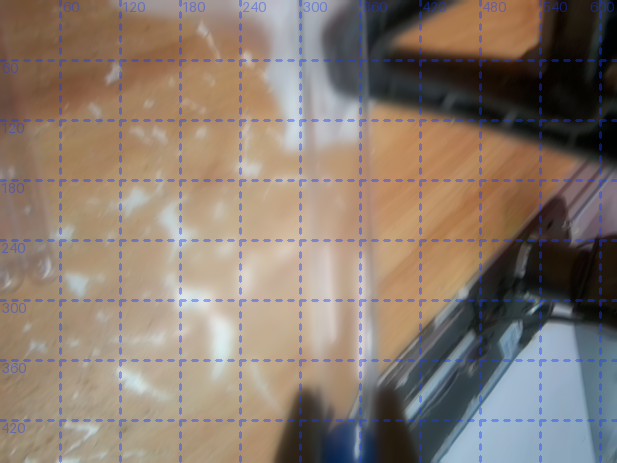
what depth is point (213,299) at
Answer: 25.2 centimetres.
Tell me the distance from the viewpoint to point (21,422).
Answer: I'd say 21.3 centimetres.
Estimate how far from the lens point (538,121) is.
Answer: Close to 9.4 centimetres.
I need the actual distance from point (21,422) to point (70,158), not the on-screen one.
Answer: roughly 12.0 centimetres
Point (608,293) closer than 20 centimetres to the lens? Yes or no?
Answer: No
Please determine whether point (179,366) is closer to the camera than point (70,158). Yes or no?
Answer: No
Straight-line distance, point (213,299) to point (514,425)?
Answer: I get 42.0 centimetres.
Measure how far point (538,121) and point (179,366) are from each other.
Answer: It's about 22.7 centimetres.
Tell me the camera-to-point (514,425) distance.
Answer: Maybe 47.2 centimetres.
